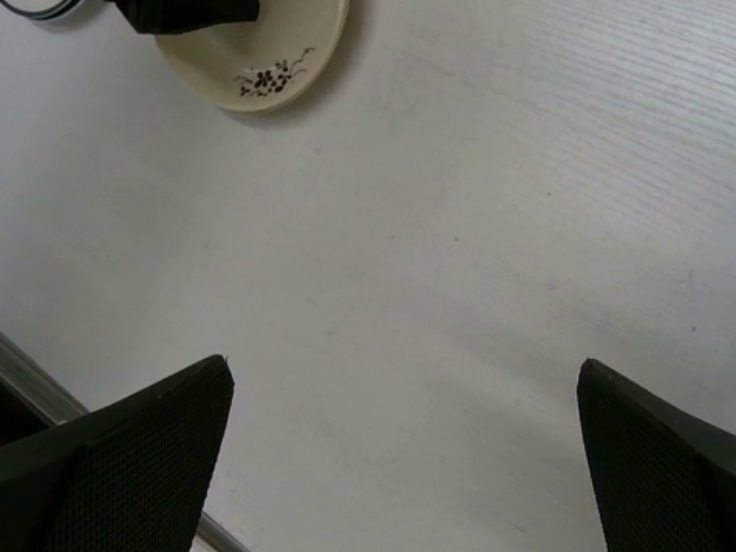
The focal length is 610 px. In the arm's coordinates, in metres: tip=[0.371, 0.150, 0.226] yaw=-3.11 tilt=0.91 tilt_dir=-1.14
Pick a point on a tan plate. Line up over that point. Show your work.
Tan plate: at (249, 67)
Spot straight below the gripper: (588, 310)
Error right in the picture ≈ -0.229 m
Error up in the picture ≈ 0.157 m
Picture right, in the arm's axes = (cos(yaw), sin(yaw)) = (cos(-3.11), sin(-3.11)) = (-1.000, -0.032)
Picture up, in the arm's axes = (-sin(yaw), cos(yaw)) = (0.032, -1.000)
Move = error right × picture right + error up × picture up = -0.229 × (-1.000, -0.032) + 0.157 × (0.032, -1.000) = (0.234, -0.150) m
Goal = tip + move = (0.371, 0.150) + (0.234, -0.150) = (0.605, 0.000) m
Length of the move = √(0.234² + (-0.150)²) = 0.278 m
Lined up before moving (within 0.02 m)? 0.278 ≥ 0.02, so no
